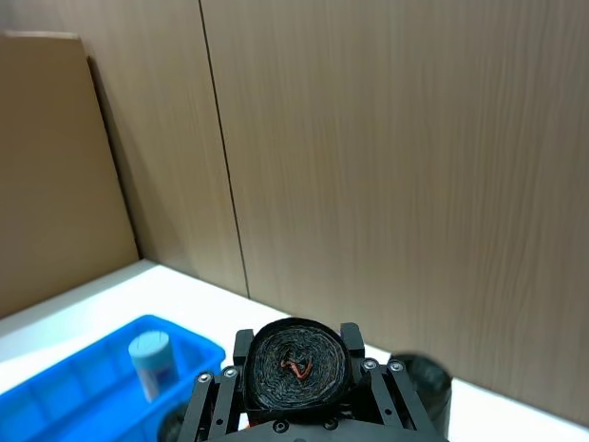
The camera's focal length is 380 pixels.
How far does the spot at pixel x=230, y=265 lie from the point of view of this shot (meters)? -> about 0.712 m
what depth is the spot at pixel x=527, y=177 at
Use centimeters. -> about 34.7 cm
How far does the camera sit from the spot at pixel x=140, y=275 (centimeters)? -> about 85.3 cm
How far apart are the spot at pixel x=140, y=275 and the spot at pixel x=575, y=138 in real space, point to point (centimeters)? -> about 82.3 cm
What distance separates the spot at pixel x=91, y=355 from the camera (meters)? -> about 0.487 m
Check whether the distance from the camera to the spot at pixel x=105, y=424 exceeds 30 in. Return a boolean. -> false
